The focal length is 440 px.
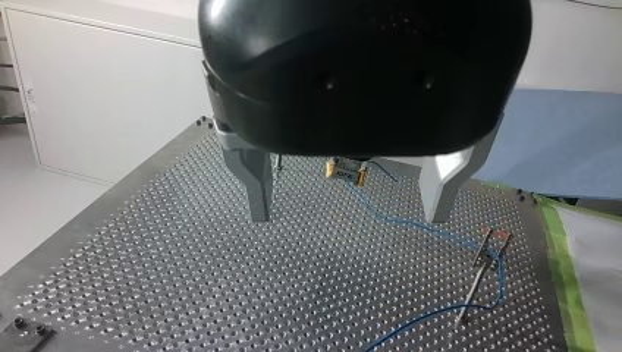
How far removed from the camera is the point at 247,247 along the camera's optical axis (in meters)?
0.731

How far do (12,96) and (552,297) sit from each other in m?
2.377

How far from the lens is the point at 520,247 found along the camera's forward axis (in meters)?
0.836

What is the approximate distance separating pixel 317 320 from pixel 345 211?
27.9 cm

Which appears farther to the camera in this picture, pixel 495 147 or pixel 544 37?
pixel 544 37

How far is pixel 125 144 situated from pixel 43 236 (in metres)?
0.455

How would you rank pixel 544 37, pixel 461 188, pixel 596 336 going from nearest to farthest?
pixel 596 336 → pixel 461 188 → pixel 544 37

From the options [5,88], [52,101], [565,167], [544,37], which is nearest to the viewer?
[565,167]

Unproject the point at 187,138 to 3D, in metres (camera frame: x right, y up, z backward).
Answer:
(-0.293, 0.117, -1.013)

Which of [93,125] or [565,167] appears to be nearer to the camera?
[565,167]

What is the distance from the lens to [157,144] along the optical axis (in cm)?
176.5

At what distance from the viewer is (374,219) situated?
847 millimetres

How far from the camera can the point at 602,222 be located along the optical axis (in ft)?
3.145

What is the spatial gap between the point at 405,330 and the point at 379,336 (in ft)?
0.137

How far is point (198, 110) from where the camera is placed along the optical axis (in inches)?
64.70

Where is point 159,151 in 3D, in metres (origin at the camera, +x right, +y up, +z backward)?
(-0.332, 0.081, -0.945)

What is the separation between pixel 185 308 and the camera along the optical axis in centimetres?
60.7

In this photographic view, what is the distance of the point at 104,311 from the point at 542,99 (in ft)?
4.196

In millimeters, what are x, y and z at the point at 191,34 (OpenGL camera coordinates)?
(-433, 541, -1555)

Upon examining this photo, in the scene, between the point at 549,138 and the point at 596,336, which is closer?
the point at 596,336

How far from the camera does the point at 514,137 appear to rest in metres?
1.195

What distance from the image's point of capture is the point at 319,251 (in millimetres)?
747

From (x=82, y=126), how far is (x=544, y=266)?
1.724 m
